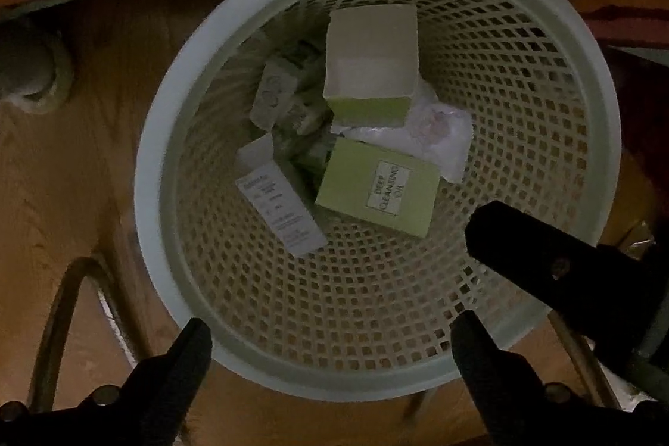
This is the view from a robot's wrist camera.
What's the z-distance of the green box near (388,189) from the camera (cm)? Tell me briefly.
The green box near (388,189) lies at roughly 26.4 centimetres from the camera.
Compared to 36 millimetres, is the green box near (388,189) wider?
Yes
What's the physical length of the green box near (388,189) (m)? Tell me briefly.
Tip to tip, the green box near (388,189) measures about 0.083 metres.
